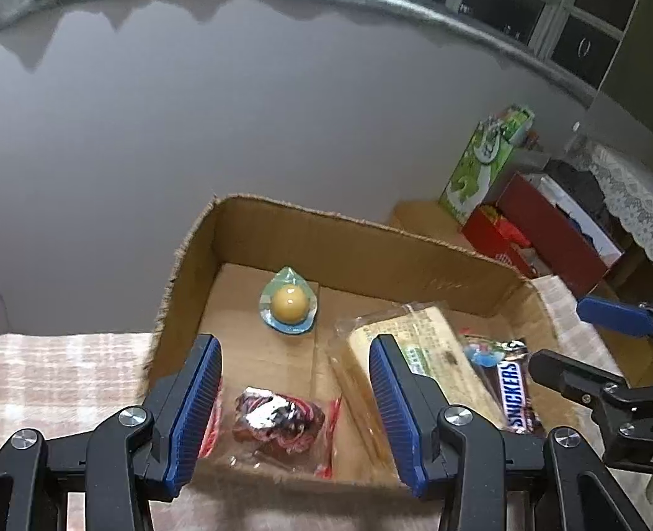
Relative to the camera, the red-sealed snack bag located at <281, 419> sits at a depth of 17.9 cm.
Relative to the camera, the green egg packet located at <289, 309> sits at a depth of 25.1 cm.
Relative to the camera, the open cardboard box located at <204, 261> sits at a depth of 24.2 cm.
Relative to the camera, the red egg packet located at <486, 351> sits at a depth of 26.5 cm.
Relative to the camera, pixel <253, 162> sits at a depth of 63.9 cm.
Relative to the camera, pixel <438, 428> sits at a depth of 7.9 cm.
